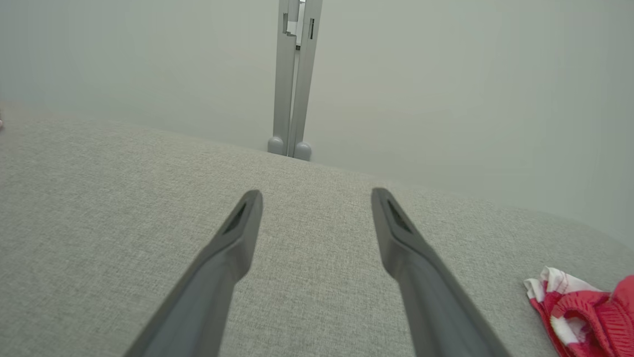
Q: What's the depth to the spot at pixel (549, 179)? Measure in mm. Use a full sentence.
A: The spot at pixel (549, 179) has a depth from the camera of 600 millimetres.
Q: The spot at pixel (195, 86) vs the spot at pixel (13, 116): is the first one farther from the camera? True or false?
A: true
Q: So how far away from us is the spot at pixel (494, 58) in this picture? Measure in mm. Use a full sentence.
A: The camera sees the spot at pixel (494, 58) at a depth of 492 millimetres.
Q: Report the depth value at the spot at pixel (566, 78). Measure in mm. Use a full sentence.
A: The distance between the lens and the spot at pixel (566, 78) is 490 millimetres.
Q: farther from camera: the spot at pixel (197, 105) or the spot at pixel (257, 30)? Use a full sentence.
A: From the camera's viewpoint, the farther of the spot at pixel (197, 105) and the spot at pixel (257, 30) is the spot at pixel (197, 105).
